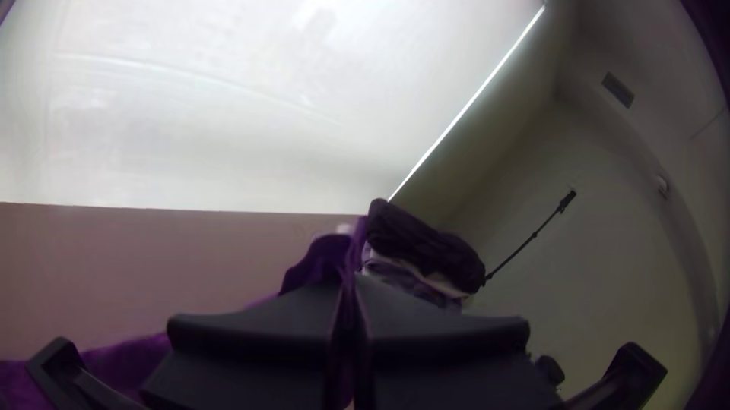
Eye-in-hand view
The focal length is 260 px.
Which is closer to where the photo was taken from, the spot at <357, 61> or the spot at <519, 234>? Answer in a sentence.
Comparing the spot at <357, 61> with the spot at <519, 234>, the nearer to the camera is the spot at <357, 61>.
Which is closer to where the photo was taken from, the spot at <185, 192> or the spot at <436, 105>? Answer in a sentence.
Of the two, the spot at <185, 192> and the spot at <436, 105>, the one nearest the camera is the spot at <185, 192>.
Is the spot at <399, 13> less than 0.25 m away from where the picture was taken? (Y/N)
N.
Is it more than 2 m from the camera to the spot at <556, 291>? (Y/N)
N.
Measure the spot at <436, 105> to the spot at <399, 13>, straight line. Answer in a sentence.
The 3D distance between the spot at <436, 105> and the spot at <399, 13> comes to 0.411 m.
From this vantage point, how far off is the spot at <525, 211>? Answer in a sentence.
Judging by eye, the spot at <525, 211> is 1.484 m from the camera.
